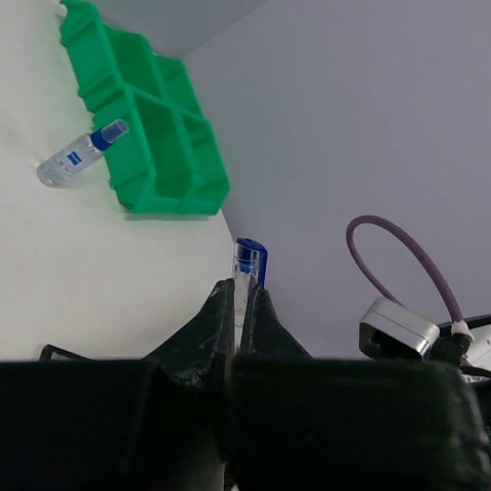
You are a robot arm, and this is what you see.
* **width of the bottle @ (88, 147) in scene:** 2.9 cm
* **closer to camera (the bottle @ (88, 147) vs the green tray):** the bottle
